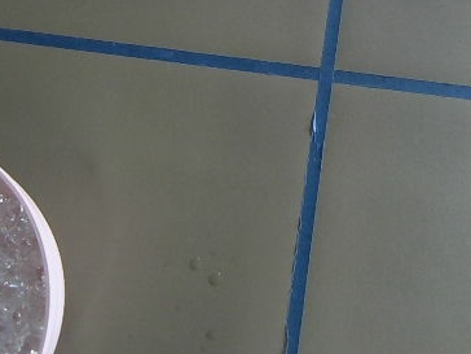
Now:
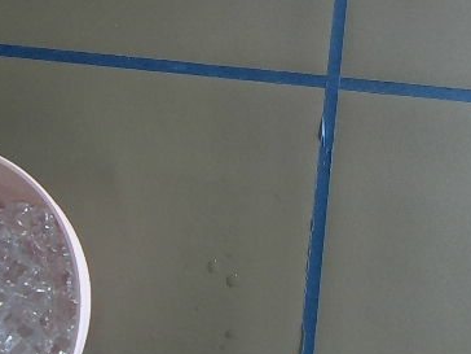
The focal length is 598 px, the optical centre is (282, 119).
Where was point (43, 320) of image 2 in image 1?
[16, 317]
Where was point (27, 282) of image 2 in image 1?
[0, 276]
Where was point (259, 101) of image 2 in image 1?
[249, 93]
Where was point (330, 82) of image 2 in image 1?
[324, 74]
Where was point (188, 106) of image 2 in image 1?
[174, 96]
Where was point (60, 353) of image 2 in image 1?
[31, 352]
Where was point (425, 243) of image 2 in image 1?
[417, 246]
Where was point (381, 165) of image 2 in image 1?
[374, 163]
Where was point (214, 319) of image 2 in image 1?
[194, 319]
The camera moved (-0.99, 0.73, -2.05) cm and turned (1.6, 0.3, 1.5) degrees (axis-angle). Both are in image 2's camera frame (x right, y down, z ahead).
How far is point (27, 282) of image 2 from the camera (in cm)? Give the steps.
Match in image 1: (0, 276)
Lens distortion: small
Corrected for the turn = (0, 276) rotated by (-1.6, -0.3, -1.5) degrees = (-2, 302)
Parallax in x = -2 − 27 = -29 px
Pixels from centre = -2 − 282 = -284 px
Depth = (focal length × move right − pixels from centre × move ahead) / parallax = (598 × (-0.99) − (-284) × (-2.05)) / (-29) = (-592.02 − 582.2) / (-29) = -1174.22 / (-29) = 40.5 cm
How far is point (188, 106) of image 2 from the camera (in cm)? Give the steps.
Match in image 1: (174, 96)
Lens distortion: small
Corrected for the turn = (174, 96) rotated by (-1.6, -0.3, -1.5) degrees = (170, 116)
Parallax in x = 170 − 188 = -18 px
Pixels from centre = 170 − 282 = -112 px
Depth = (focal length × move right − pixels from centre × move ahead) / parallax = (598 × (-0.99) − (-112) × (-2.05)) / (-18) = (-592.02 − 229.6) / (-18) = -821.62 / (-18) = 45.6 cm
